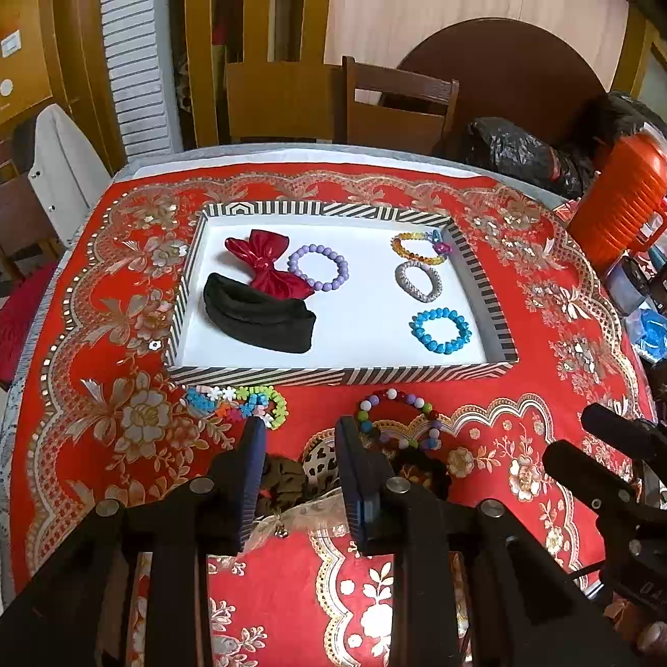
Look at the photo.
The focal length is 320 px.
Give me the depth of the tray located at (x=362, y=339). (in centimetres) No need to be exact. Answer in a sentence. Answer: The z-distance from the camera to the tray located at (x=362, y=339) is 30 cm.
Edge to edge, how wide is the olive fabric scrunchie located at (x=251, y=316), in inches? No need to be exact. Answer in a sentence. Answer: The olive fabric scrunchie located at (x=251, y=316) has a width of 2 in.
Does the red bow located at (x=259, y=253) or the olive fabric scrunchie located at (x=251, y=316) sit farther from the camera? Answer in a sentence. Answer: Of the red bow located at (x=259, y=253) and the olive fabric scrunchie located at (x=251, y=316), the camera is farther from the red bow.
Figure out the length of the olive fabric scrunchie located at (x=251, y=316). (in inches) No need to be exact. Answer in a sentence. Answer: The object referred to as the olive fabric scrunchie located at (x=251, y=316) is roughly 4 in long.
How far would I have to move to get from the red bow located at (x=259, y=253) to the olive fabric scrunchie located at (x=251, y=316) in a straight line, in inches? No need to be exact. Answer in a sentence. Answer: As the crow flies, the red bow located at (x=259, y=253) to the olive fabric scrunchie located at (x=251, y=316) is 4 in.
